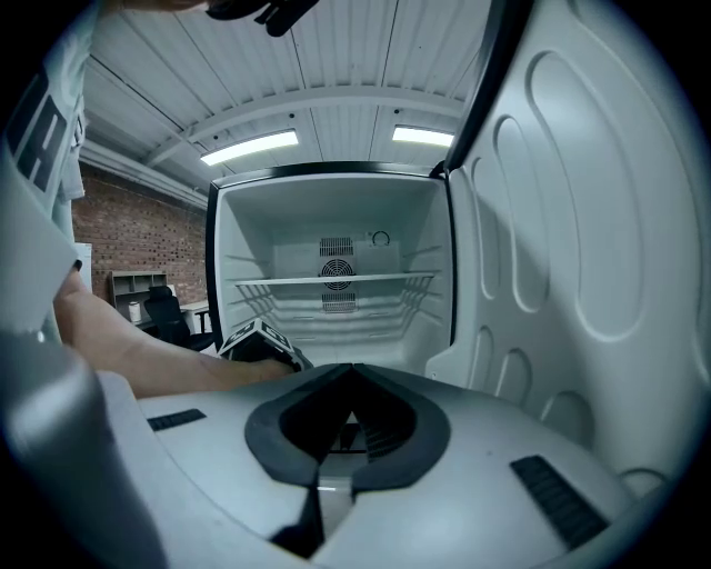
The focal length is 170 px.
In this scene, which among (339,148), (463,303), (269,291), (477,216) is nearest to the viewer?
(477,216)

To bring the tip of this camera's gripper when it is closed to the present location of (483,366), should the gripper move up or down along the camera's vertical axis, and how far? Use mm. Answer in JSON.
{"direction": "down", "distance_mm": 38}

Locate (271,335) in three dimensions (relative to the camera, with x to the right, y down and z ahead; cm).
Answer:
(-11.1, 7.4, 20.9)

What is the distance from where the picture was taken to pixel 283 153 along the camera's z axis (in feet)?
6.962

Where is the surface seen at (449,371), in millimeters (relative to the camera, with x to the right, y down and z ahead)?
(128, 121, 190)

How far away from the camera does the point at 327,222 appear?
1.313 feet

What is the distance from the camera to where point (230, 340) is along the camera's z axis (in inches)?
7.62

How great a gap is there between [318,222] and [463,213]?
316mm

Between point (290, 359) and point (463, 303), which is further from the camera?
point (290, 359)

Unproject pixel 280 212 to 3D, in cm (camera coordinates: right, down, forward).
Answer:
(-14.9, -13.9, 31.3)

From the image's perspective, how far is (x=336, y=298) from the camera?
44.4 cm

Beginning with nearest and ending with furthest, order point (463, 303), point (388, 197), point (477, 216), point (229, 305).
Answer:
point (477, 216) < point (463, 303) < point (229, 305) < point (388, 197)

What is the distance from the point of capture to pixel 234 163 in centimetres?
205.8

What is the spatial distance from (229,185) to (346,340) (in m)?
0.441

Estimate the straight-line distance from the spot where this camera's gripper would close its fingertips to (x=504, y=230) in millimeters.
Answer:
165

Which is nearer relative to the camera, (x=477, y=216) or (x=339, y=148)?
(x=477, y=216)

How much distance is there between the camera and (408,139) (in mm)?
1533

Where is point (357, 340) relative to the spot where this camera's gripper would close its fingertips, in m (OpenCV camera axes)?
(0.017, 0.114, 0.347)

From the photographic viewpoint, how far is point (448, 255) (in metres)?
0.238

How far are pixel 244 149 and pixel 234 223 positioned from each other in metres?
2.101

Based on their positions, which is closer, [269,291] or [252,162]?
[269,291]

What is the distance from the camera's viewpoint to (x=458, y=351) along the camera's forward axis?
7.31 inches

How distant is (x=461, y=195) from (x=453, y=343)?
19.0 centimetres

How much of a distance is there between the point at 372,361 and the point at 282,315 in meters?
0.283

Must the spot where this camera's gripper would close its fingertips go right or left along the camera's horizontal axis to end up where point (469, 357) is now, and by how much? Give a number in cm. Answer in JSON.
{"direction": "right", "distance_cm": 14.9}

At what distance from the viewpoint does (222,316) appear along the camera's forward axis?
0.228 m

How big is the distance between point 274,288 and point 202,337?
1.979 m
